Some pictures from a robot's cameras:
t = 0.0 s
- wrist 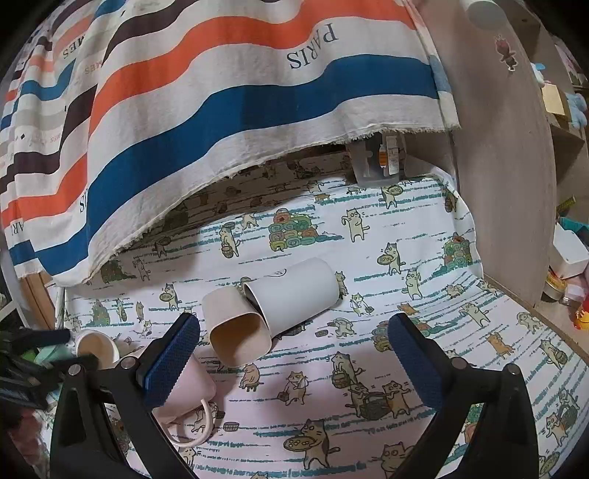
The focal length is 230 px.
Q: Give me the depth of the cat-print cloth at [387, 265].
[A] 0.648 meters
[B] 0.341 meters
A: [B] 0.341 meters
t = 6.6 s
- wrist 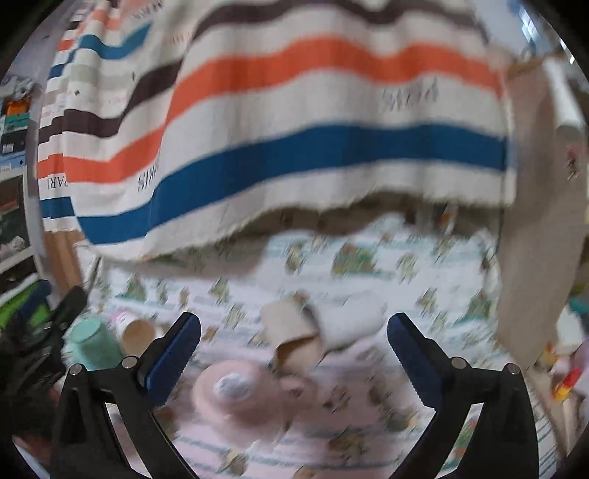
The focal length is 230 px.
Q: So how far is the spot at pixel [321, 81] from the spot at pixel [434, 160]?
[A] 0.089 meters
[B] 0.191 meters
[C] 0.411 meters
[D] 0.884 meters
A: [B] 0.191 meters
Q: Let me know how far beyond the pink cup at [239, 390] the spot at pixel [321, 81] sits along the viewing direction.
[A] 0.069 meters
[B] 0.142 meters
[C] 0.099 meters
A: [A] 0.069 meters
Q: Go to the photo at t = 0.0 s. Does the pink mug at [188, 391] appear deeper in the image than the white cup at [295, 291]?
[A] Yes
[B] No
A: [B] No
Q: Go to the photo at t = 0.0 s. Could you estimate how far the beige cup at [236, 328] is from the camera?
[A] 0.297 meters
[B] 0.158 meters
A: [A] 0.297 meters
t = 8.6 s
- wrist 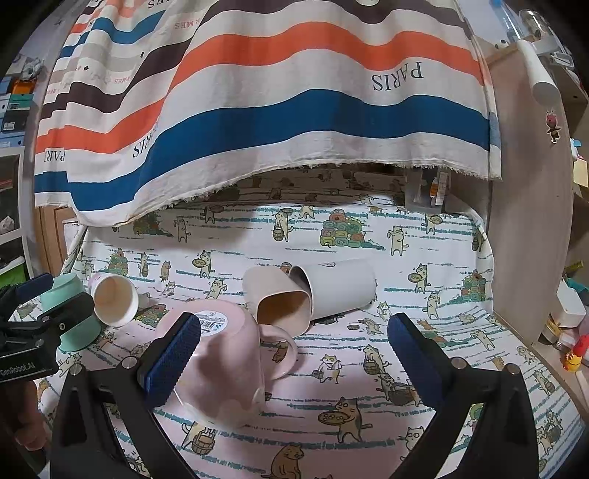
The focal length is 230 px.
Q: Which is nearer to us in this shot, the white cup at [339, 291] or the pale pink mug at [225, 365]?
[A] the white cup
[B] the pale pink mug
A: [B] the pale pink mug
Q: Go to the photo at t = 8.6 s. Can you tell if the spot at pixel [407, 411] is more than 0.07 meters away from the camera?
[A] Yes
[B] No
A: [A] Yes
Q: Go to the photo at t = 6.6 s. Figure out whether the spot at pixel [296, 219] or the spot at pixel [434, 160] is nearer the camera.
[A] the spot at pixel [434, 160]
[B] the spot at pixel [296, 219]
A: [A] the spot at pixel [434, 160]
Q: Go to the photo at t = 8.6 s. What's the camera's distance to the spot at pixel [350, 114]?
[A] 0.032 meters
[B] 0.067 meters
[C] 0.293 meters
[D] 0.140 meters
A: [C] 0.293 meters
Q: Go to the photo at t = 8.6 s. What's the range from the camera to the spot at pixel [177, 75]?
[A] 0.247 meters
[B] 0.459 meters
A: [A] 0.247 meters
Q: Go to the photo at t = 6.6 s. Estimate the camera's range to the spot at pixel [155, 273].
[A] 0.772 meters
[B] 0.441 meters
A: [B] 0.441 meters
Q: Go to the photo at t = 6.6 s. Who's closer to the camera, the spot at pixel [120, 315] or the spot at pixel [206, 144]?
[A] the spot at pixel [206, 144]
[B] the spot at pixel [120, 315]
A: [A] the spot at pixel [206, 144]
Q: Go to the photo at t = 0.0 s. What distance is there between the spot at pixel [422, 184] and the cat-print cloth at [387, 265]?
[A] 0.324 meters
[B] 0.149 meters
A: [B] 0.149 meters
